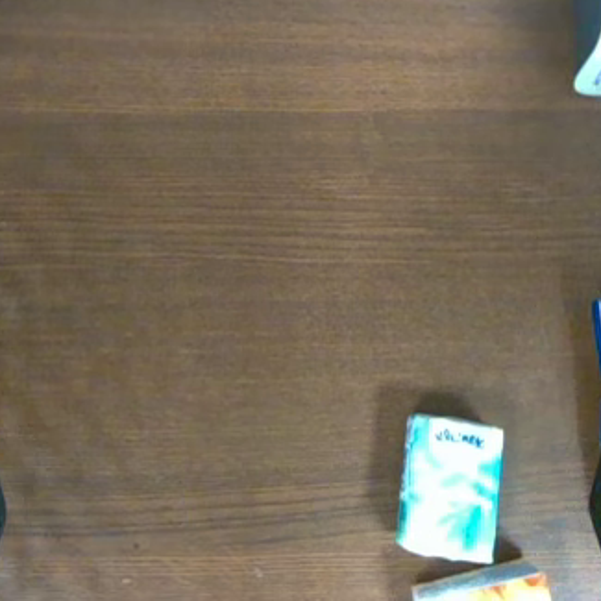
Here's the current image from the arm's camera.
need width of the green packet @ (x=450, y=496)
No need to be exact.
It's about 6 centimetres across.
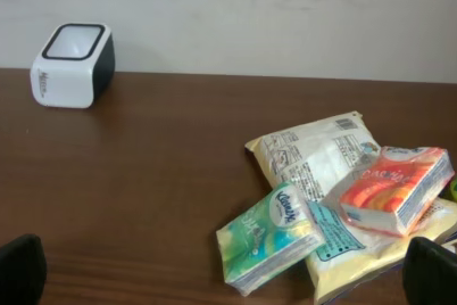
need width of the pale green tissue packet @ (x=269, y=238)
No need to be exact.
It's about 7 centimetres across.
